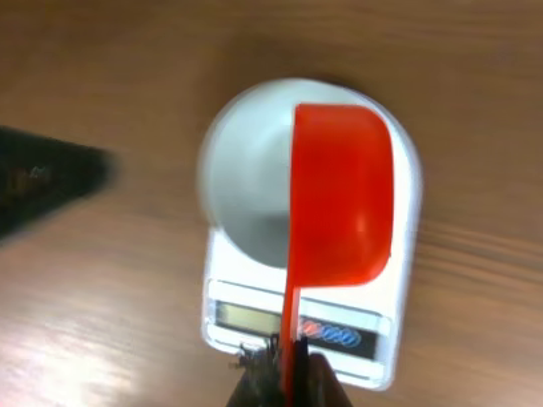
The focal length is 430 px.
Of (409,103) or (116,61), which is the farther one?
(116,61)

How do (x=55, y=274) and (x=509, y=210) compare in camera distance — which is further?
(x=55, y=274)

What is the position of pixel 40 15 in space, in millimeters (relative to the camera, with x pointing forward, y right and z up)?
(457, -235, 192)

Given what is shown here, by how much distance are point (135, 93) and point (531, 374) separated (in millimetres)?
406

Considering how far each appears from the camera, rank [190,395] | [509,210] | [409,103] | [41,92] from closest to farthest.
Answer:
[509,210] → [409,103] → [190,395] → [41,92]

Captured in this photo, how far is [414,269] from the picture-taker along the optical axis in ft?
1.065

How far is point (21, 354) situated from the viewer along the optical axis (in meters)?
0.464

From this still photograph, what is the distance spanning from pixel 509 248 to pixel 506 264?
1.2cm

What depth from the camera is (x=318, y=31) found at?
1.161 ft

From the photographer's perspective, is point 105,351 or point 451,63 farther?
point 105,351

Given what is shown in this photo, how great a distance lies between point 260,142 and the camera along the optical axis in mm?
318

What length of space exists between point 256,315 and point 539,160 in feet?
0.798

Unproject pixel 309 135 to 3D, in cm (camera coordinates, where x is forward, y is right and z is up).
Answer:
(11.4, 1.0, 1.8)

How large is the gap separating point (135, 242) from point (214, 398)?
0.160m

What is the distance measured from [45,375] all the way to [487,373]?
422 millimetres

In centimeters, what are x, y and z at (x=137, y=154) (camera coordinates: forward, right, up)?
(41.4, -12.4, 4.5)

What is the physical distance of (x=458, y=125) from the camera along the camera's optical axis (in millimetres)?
315

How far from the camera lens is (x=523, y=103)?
0.985 feet

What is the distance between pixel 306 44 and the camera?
0.357 m

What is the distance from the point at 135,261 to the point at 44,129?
0.170 m

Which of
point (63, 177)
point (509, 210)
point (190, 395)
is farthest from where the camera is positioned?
point (190, 395)

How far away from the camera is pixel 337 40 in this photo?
13.72 inches

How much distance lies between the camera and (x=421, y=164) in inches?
12.76
